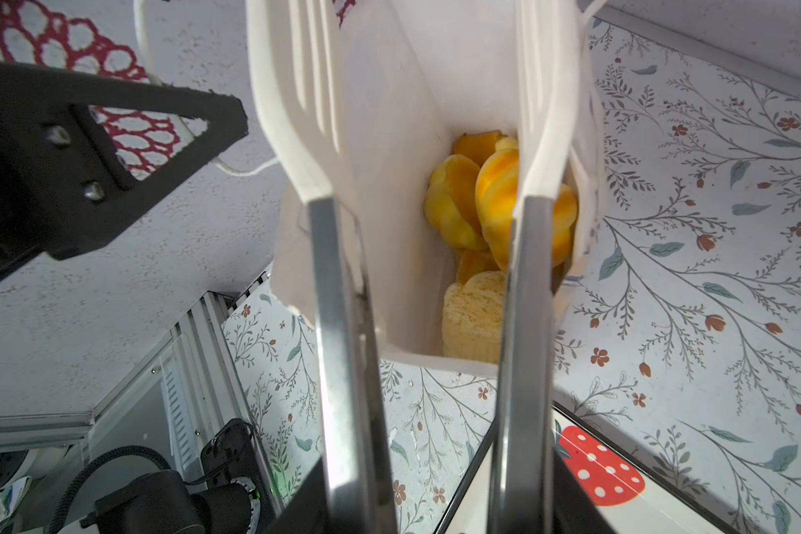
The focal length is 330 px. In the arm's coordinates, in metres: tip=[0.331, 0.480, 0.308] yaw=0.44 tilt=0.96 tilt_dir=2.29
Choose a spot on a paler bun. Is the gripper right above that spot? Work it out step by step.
Paler bun: at (470, 316)
Spot straight below the gripper: (437, 436)
Offset right in the image ≈ -0.022 m (as if seen from straight overhead; perspective puts the point's pixel right of the landing spot)
Offset up in the image ≈ 0.061 m
Image right, in the arm's axes = (cos(yaw), sin(yaw)) = (cos(0.44), sin(0.44)) = (0.905, 0.426)
Image up, in the arm's axes = (-sin(yaw), cos(yaw)) = (-0.426, 0.905)
Move = offset right · image right + offset up · image up = -0.022 · (0.905, 0.426) + 0.061 · (-0.426, 0.905) = (-0.046, 0.046) m
New position = tip + move = (0.331, 0.480) + (-0.046, 0.046) = (0.285, 0.526) m
Length of the move = √((-0.046)² + 0.046²) = 0.065 m
Lined up (within 0.02 m)? 0.065 ≥ 0.02, so no
